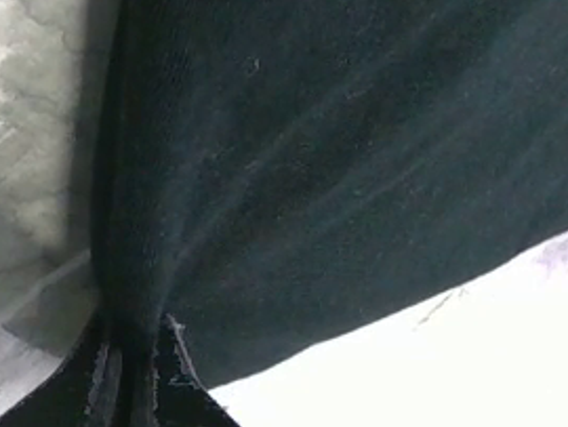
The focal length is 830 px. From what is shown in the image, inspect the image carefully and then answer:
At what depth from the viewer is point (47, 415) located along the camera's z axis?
0.09 metres

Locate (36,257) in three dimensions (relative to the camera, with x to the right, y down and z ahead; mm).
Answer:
(-38, 7, 124)

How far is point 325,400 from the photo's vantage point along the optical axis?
10.57 inches

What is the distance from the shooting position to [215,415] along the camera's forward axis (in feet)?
0.31

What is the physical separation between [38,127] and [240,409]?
5.34 inches

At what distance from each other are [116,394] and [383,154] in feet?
0.27

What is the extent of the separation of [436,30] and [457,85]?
0.02 metres

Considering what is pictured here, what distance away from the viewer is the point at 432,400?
0.37 metres

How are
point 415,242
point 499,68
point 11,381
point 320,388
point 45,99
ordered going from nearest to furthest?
point 45,99 → point 11,381 → point 499,68 → point 415,242 → point 320,388

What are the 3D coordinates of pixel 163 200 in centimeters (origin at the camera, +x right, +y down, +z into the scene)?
(-1.8, -0.2, 12.4)

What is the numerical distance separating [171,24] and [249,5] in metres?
0.01

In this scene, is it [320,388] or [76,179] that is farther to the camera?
[320,388]

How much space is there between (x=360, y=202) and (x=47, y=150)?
8.0 centimetres

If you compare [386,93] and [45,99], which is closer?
[45,99]

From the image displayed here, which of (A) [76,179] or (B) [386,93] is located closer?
(A) [76,179]

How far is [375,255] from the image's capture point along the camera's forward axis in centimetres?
20.3

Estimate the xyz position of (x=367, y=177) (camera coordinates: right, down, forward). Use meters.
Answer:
(0.016, -0.007, 0.169)

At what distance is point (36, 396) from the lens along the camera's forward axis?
97 millimetres

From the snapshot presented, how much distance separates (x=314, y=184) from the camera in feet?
0.51

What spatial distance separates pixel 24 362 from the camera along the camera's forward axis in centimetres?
14.0

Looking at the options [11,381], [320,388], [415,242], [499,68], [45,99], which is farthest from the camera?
[320,388]

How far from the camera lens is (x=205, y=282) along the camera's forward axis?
0.497ft

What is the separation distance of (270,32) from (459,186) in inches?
3.98
